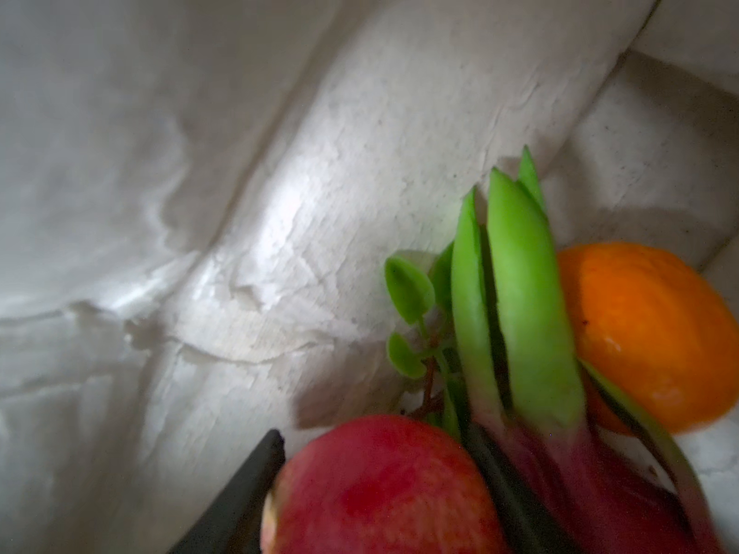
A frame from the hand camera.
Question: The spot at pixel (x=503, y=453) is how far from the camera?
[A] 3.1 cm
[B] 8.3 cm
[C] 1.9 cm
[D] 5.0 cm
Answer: B

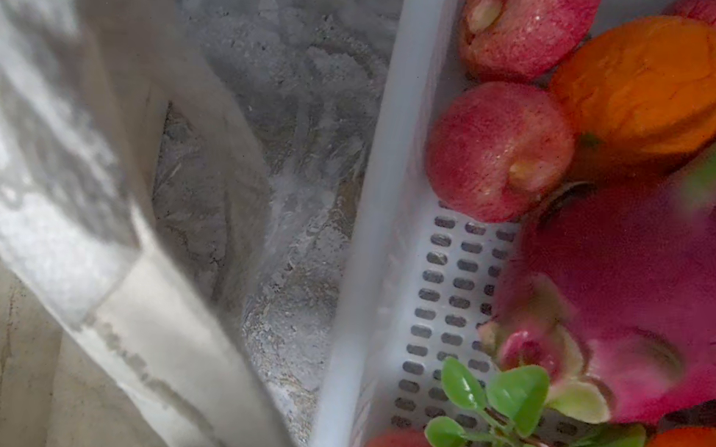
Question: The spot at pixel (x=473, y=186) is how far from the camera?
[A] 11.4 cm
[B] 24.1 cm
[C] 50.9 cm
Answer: B

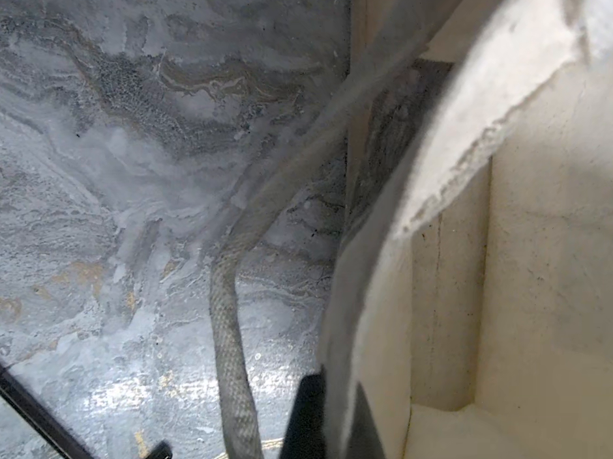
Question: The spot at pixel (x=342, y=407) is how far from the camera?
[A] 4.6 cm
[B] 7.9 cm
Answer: B

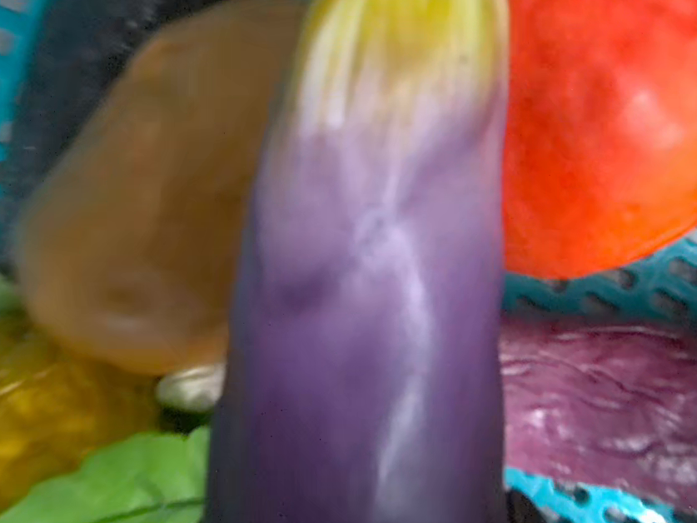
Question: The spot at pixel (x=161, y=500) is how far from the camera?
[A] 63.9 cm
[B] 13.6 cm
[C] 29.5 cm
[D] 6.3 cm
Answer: B

